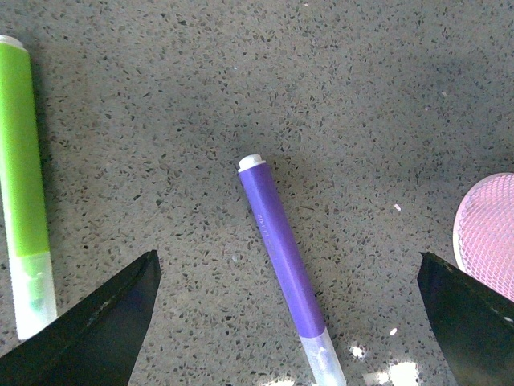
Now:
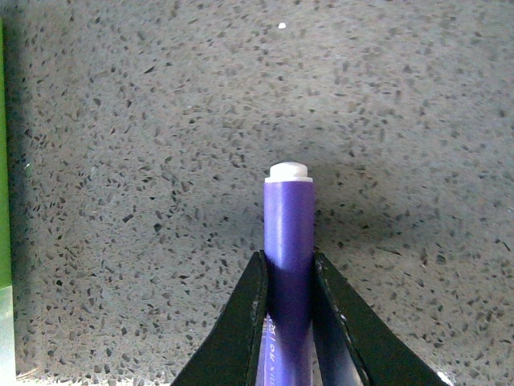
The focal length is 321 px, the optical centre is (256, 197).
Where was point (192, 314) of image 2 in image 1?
[186, 259]
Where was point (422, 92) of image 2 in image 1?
[321, 111]
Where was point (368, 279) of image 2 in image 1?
[296, 226]
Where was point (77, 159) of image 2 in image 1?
[95, 157]
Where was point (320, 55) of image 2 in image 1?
[260, 88]
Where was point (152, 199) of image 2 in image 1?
[153, 183]
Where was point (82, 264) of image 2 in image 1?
[103, 232]
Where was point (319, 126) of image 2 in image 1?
[262, 133]
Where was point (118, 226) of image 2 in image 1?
[129, 203]
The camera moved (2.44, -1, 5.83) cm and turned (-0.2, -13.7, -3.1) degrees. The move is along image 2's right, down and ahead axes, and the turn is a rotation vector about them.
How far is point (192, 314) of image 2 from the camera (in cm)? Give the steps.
In image 1: (186, 259)
Lens distortion: small
With the camera's turn undone = (186, 259) rotated by (0.2, 13.7, 3.1) degrees = (261, 255)
Shift in x = 261 − 192 = 69 px
Pixels from centre = 261 − 256 = 5 px
Depth = (focal length × move right − pixels from centre × move ahead) / shift = (321 × 2.44 − 5 × 5.83) / 69 = (783.24 − 29.15) / 69 = 754.09 / 69 = 10.9 cm
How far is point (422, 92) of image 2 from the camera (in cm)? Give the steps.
In image 1: (321, 111)
Lens distortion: small
With the camera's turn undone = (321, 111) rotated by (0.2, 13.7, 3.1) degrees = (412, 109)
Shift in y = 109 − 92 = 17 px
Pixels from centre = 109 − 197 = -88 px
Depth = (focal length × move down − pixels from centre × move ahead) / shift = (321 × (-1) − (-88) × 5.83) / 17 = (-321 − (-513.04)) / 17 = 192.04 / 17 = 11.3 cm
